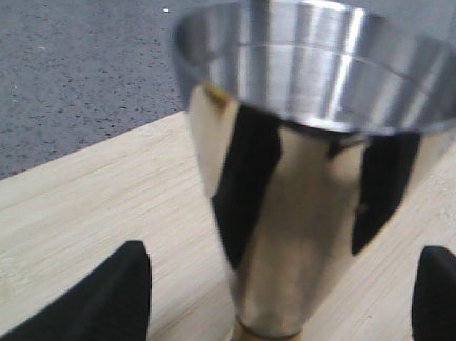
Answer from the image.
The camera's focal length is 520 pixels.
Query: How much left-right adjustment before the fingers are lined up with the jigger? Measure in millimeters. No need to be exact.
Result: Right by 8mm
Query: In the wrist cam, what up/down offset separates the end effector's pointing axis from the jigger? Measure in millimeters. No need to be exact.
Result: Up by 41mm
